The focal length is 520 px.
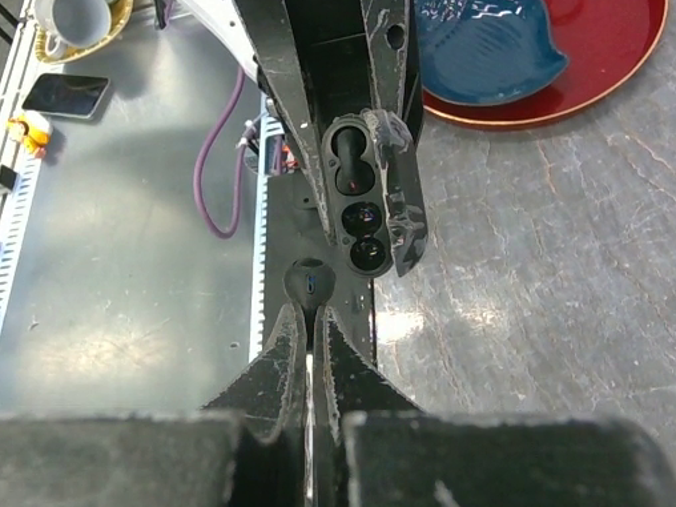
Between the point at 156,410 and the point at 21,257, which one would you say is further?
the point at 21,257

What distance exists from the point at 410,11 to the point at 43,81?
763 mm

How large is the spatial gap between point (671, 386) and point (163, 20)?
77.1cm

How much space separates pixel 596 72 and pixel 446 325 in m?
0.308

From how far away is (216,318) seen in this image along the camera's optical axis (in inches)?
21.83

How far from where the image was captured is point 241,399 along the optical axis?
84mm

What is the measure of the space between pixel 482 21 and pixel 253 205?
0.331 metres

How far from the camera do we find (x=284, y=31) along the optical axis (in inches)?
8.17

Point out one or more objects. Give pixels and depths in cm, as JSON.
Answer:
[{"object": "black earbud", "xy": [310, 282], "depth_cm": 14.7}]

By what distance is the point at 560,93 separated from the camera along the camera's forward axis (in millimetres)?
541

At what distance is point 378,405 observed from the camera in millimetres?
81

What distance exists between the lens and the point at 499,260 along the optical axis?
501 millimetres

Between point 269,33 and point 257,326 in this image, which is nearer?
point 269,33

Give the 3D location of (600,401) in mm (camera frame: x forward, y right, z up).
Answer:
(435, 217, -122)

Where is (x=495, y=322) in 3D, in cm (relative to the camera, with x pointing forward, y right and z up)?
(48.0, 14.4, -6.3)

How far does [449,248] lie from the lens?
518 mm

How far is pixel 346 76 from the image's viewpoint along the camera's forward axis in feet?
0.790

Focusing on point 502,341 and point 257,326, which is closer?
point 502,341
